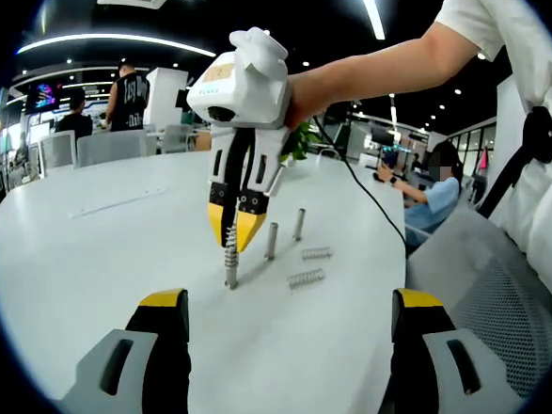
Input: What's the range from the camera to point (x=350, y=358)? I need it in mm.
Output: 147 mm
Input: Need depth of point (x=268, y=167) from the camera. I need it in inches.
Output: 6.8 in
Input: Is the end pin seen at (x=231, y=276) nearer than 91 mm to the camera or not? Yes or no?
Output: No
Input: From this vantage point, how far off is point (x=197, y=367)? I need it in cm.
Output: 12.3 cm
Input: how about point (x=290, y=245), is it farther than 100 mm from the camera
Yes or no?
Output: Yes
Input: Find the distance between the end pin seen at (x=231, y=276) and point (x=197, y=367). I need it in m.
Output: 0.116 m
